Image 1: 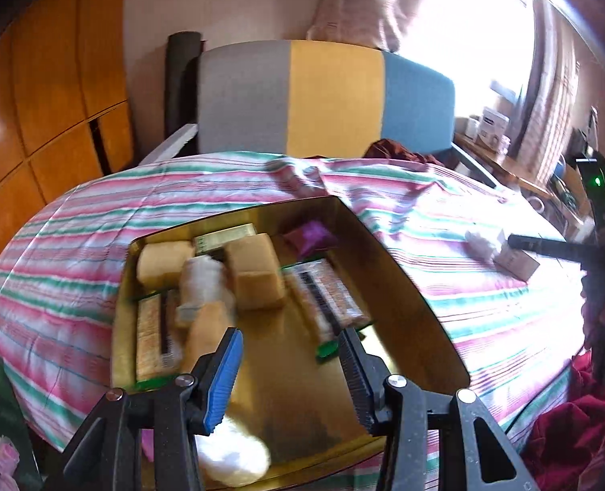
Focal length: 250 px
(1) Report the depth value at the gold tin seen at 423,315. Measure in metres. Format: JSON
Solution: {"value_m": 0.202}
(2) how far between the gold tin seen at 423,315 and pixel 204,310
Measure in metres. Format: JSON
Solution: {"value_m": 0.187}
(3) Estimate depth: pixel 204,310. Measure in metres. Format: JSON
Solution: {"value_m": 0.158}
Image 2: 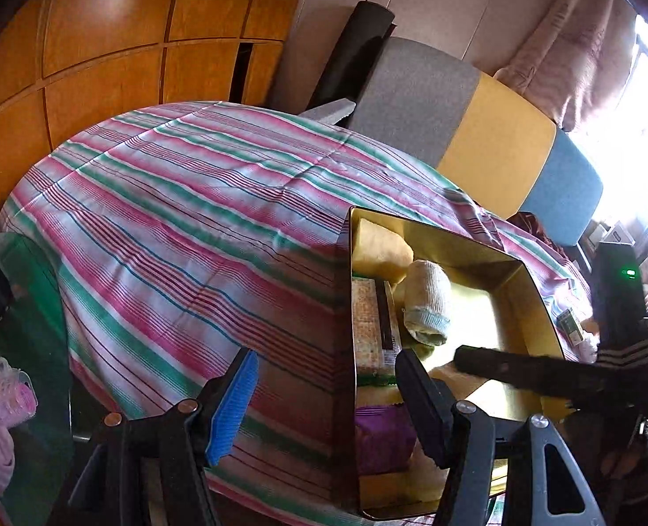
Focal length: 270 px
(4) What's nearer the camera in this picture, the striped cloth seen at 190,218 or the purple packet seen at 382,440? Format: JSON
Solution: {"value": "purple packet"}
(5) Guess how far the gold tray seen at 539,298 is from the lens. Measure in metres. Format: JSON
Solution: {"value_m": 0.273}
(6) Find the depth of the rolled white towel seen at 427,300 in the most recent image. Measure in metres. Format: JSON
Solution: {"value_m": 0.221}
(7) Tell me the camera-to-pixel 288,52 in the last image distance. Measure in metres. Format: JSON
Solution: {"value_m": 1.033}
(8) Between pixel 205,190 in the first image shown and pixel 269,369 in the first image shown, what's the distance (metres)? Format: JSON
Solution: {"value_m": 0.342}
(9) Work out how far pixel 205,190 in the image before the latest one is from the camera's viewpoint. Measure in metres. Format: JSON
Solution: {"value_m": 0.421}
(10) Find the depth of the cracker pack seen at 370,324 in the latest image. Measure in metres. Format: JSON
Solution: {"value_m": 0.218}
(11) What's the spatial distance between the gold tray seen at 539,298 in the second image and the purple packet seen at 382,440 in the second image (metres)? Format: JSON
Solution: {"value_m": 0.290}
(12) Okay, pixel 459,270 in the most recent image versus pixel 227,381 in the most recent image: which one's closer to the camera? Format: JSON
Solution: {"value": "pixel 227,381 in the most recent image"}
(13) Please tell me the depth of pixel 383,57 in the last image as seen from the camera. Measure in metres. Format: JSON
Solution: {"value_m": 0.786}
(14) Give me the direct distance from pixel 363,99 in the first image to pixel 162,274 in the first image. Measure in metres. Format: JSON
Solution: {"value_m": 0.948}
